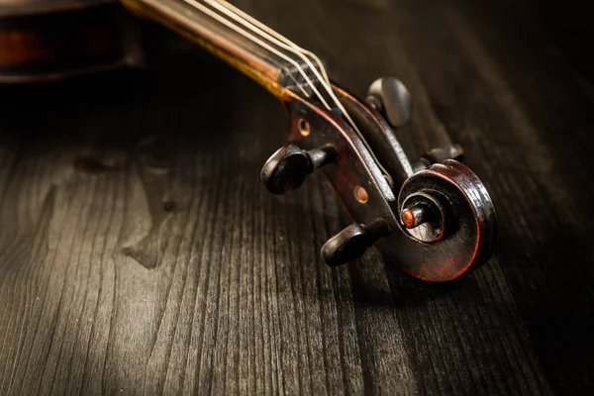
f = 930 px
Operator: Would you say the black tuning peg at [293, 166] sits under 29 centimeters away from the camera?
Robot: no
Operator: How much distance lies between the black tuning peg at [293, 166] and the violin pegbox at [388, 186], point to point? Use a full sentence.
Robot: The black tuning peg at [293, 166] and the violin pegbox at [388, 186] sit about 4.0 centimeters from each other.
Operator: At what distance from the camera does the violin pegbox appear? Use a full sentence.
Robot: Relative to the camera, the violin pegbox sits at a depth of 37.8 centimeters.
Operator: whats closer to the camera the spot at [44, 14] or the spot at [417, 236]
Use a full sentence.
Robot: In the depth comparison of the spot at [44, 14] and the spot at [417, 236], the closer one is the spot at [417, 236].
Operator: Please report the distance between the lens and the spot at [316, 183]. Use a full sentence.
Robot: From the viewpoint of this photo, the spot at [316, 183] is 45.7 centimeters away.
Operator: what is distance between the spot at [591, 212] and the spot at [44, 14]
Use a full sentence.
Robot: distance from the spot at [591, 212] to the spot at [44, 14] is roughly 27.9 centimeters
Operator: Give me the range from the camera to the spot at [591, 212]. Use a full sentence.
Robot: The distance between the lens and the spot at [591, 212] is 43.5 centimeters.
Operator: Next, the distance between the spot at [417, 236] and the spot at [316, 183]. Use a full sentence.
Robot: Going straight from the spot at [417, 236] to the spot at [316, 183] covers 10.0 centimeters.
